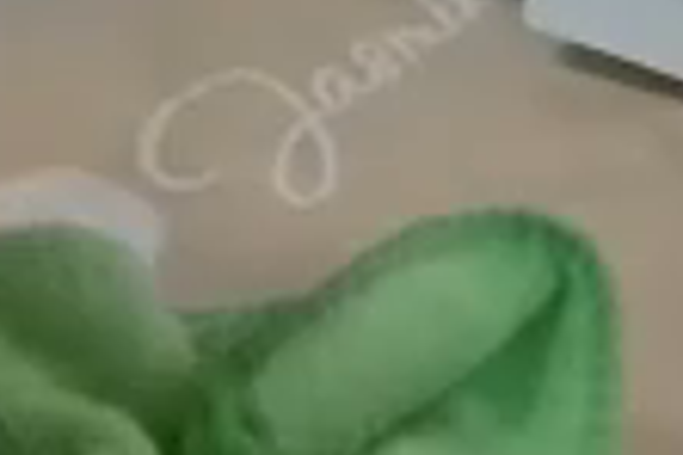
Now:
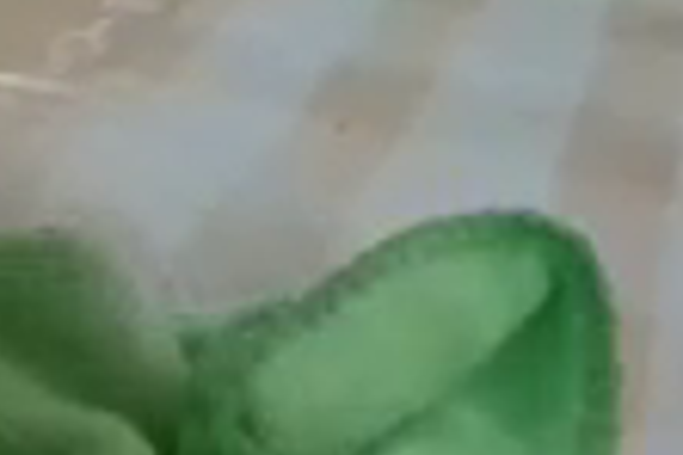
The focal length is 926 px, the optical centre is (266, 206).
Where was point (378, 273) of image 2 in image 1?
moved
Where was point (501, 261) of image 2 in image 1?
moved
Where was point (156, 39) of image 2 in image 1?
out of view
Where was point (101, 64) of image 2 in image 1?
out of view
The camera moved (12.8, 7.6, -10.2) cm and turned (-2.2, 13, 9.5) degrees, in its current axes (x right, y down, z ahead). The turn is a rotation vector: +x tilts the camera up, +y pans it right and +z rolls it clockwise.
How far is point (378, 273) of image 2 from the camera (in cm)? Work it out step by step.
In image 1: it moved, so can't triangulate
Depth by eye ≈ 11.3 cm
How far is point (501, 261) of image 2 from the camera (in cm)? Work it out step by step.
In image 1: it moved, so can't triangulate
Depth by eye ≈ 11.4 cm
